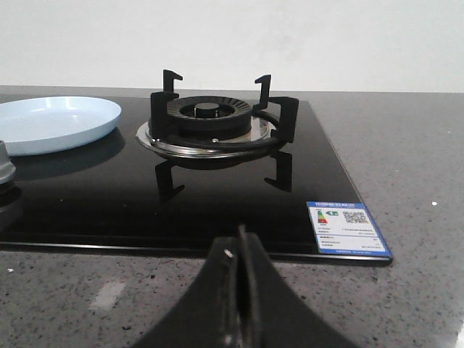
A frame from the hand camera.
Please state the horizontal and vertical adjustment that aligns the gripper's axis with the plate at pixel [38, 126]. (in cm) Go 24.9 centimeters left and 4.3 centimeters down.
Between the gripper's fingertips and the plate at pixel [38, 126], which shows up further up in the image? The plate at pixel [38, 126] is further up in the image.
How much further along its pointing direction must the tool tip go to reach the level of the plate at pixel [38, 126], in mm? The plate at pixel [38, 126]: 345 millimeters.
